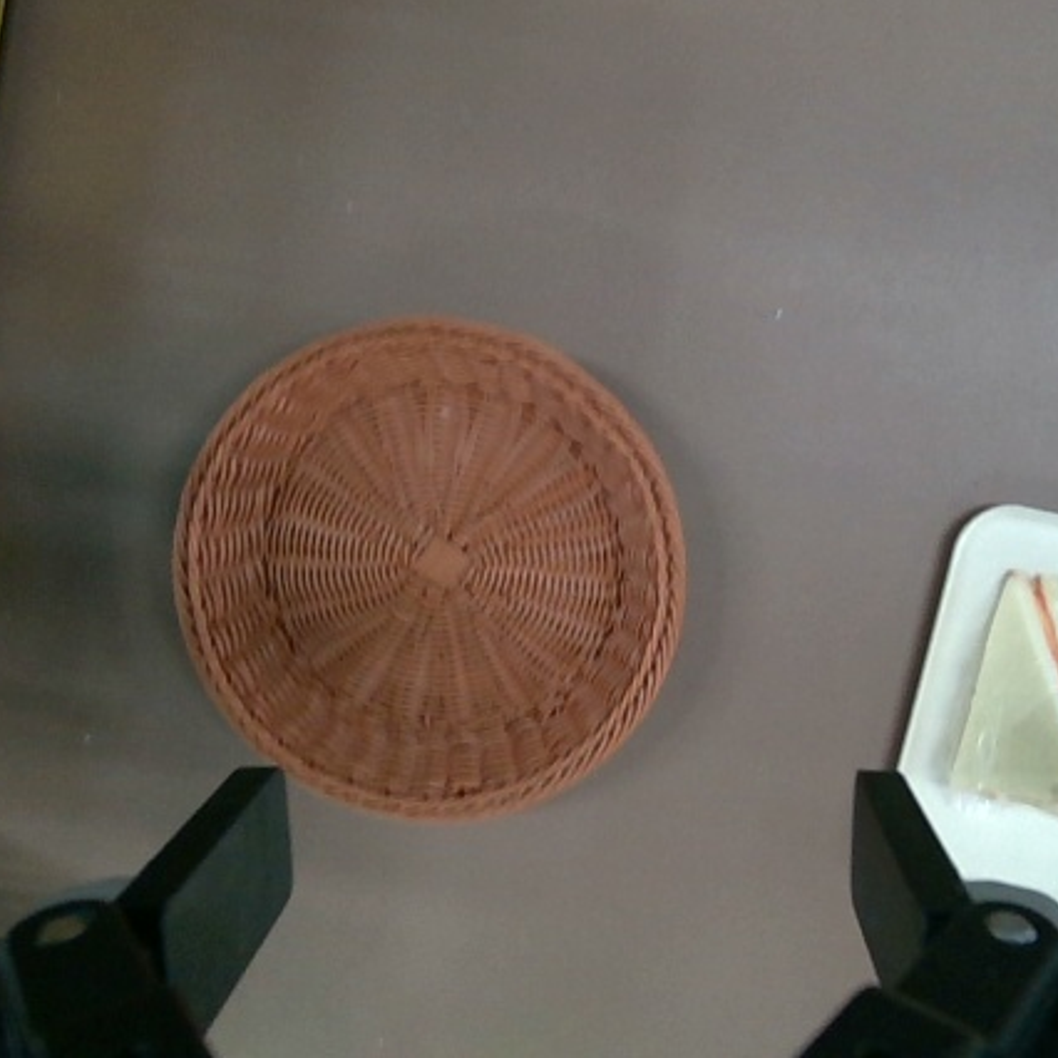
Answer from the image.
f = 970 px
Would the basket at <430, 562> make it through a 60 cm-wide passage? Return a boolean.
True
